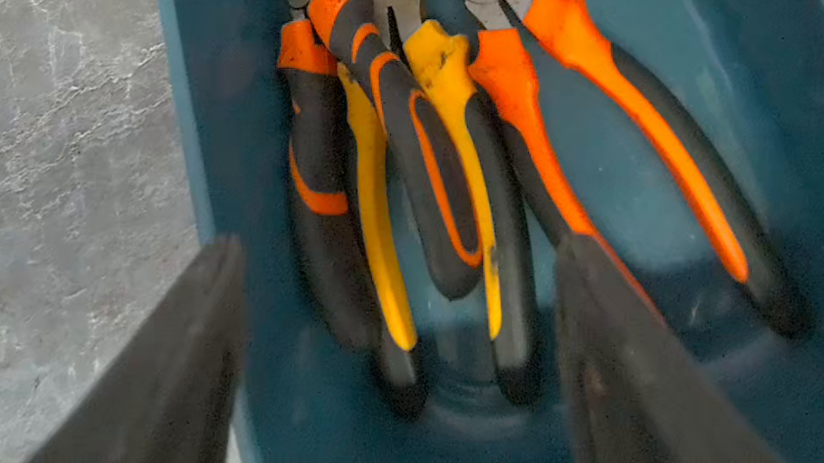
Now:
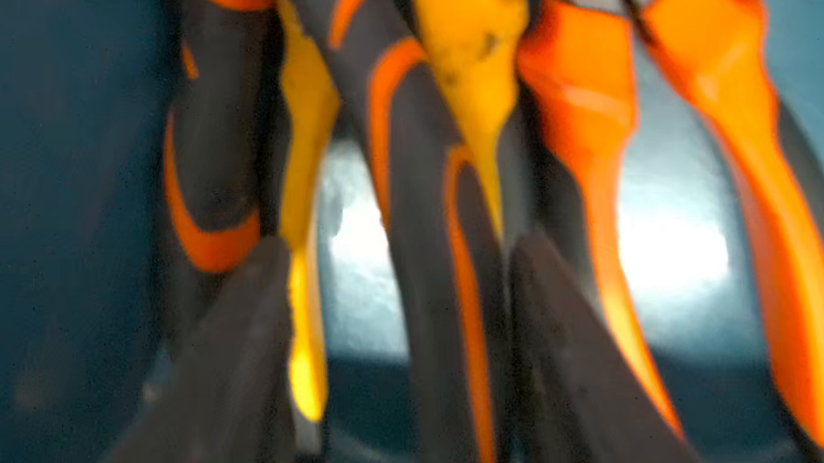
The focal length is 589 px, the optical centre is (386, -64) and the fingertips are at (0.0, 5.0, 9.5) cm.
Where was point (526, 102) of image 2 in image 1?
[481, 93]
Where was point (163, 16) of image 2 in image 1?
[284, 102]
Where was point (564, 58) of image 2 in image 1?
[485, 56]
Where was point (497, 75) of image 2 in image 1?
[455, 77]
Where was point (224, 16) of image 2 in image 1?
[309, 76]
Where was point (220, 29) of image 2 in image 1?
[308, 83]
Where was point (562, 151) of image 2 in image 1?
[504, 112]
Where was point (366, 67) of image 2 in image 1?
[367, 65]
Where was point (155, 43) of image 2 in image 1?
[281, 114]
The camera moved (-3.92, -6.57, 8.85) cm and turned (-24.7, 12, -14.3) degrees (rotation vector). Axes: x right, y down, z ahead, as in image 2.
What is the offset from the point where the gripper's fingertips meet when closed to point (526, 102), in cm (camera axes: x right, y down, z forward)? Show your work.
Match in image 1: (481, 93)
Lens distortion: small
Corrected for the turn = (481, 93) rotated by (24.7, -12, 14.3) degrees = (347, -161)
Disparity in y = -161 - 102 = -263 px
Pixels from centre = -161 - (-64) = -97 px
Depth = (focal length * move down - pixels from centre * move ahead) / disparity = (589 * (-6.57) - (-97) * 8.85) / (-263) = (-3869.73 - (-858.45)) / (-263) = -3011.28 / (-263) = 11.4 cm
Right of the camera: about 2.7 cm
Down from the camera: about 3.0 cm
Offset = (right, down, depth) - fingertips = (2.7, 3.0, 11.4) - (0.0, 5.0, 9.5) = (2.7, -2.0, 1.9) cm
Is that point where the fingertips would close? no
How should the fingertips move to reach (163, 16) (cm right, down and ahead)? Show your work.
Match in image 1: (284, 102)
Lens distortion: small
Corrected for the turn = (284, 102) rotated by (24.7, -12, 14.3) degrees = (145, -201)
Disparity in y = -201 - 16 = -217 px
Pixels from centre = -201 - (-64) = -137 px
Depth = (focal length * move down - pixels from centre * move ahead) / disparity = (589 * (-6.57) - (-137) * 8.85) / (-217) = (-3869.73 - (-1212.45)) / (-217) = -2657.28 / (-217) = 12.2 cm
Right of the camera = (x - centre x) * depth / focal length = (163 - 386) * 12.2 / 589 = -4.6 cm
Down from the camera = (y - centre y) * depth / focal length = (16 - (-64)) * 12.2 / 589 = 1.7 cm
Offset = (right, down, depth) - fingertips = (-4.6, 1.7, 12.2) - (0.0, 5.0, 9.5) = (-4.6, -3.3, 2.7) cm
Is that point where the fingertips would close? no
